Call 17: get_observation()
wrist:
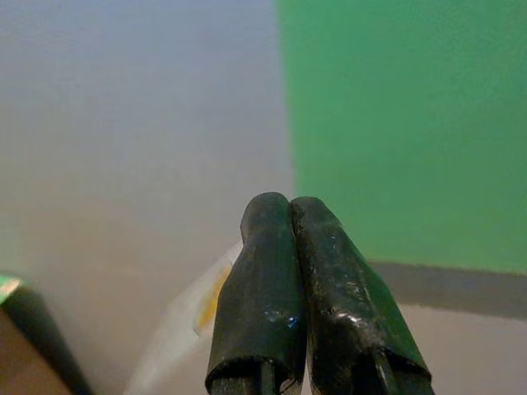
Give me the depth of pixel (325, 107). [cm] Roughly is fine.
19
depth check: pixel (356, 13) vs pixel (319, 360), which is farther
pixel (356, 13)
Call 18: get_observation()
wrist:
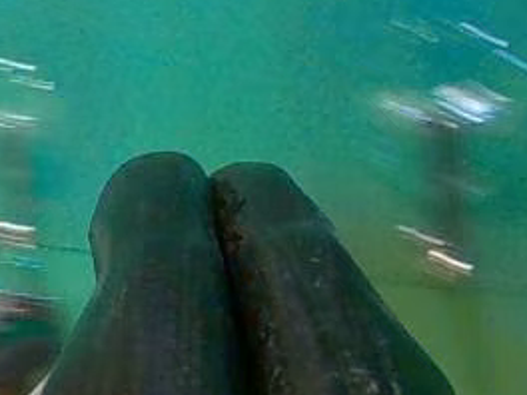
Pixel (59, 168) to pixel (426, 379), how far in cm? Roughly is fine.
11
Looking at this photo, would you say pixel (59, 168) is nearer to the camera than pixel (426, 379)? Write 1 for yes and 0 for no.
0
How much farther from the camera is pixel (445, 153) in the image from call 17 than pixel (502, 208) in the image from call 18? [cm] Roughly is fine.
5
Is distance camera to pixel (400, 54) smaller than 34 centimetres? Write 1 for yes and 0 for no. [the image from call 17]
1
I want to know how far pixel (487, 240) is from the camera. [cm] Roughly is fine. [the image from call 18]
13
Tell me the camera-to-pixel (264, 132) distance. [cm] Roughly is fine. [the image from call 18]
14
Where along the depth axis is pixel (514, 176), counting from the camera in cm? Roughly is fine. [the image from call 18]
13
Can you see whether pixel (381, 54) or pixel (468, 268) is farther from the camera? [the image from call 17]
pixel (468, 268)
